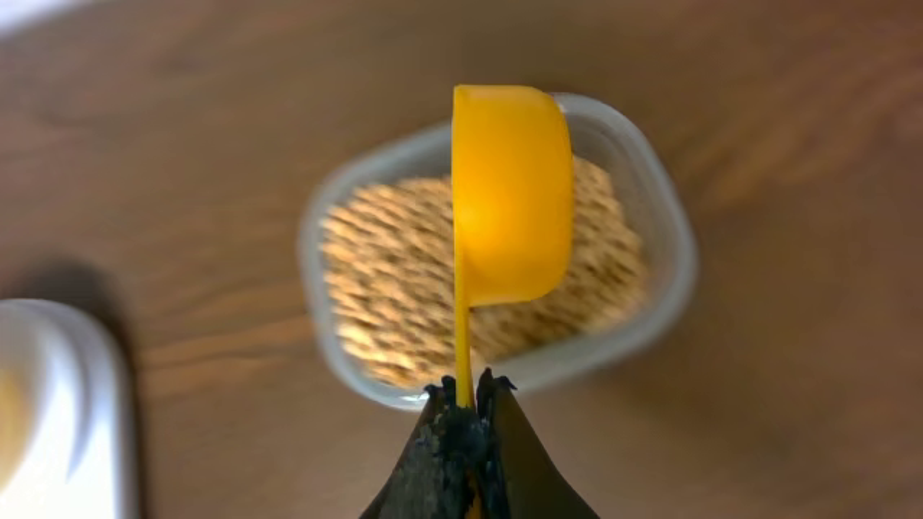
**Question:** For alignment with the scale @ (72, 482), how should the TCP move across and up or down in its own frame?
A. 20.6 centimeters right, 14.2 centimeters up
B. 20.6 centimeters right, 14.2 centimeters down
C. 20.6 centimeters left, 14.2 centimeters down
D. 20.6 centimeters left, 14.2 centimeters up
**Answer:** C.

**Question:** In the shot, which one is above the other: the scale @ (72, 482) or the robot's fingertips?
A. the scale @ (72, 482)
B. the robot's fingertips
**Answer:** B.

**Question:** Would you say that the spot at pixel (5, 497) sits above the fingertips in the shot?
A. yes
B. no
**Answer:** B.

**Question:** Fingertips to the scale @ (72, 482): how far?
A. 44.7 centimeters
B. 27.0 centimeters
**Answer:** B.

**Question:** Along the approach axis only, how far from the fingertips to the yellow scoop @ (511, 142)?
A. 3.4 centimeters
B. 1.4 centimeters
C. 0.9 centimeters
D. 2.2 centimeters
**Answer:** A.

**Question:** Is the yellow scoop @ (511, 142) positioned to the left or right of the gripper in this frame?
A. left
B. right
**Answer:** B.

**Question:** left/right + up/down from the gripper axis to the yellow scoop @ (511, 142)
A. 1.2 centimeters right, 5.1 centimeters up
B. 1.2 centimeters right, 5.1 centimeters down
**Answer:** A.

